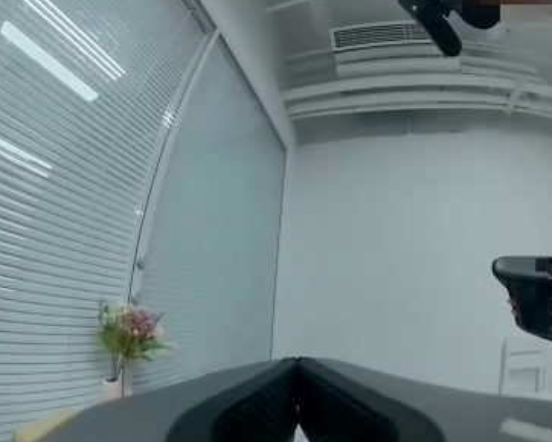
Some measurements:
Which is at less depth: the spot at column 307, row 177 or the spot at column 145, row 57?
the spot at column 145, row 57
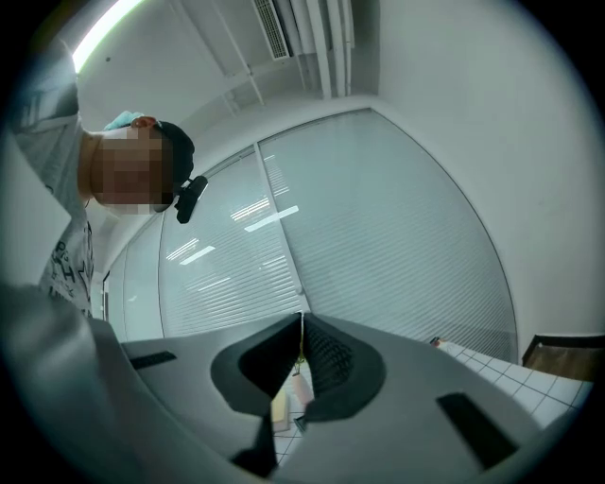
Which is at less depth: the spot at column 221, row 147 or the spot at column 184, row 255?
the spot at column 184, row 255
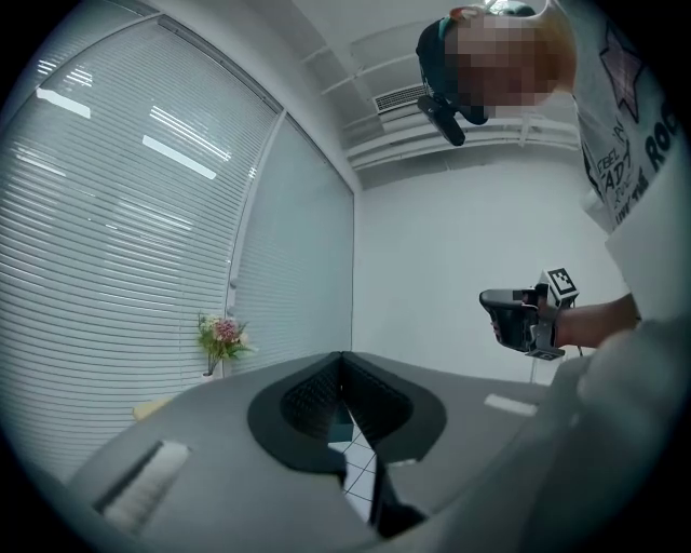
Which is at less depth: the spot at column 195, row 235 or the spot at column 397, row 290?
the spot at column 195, row 235
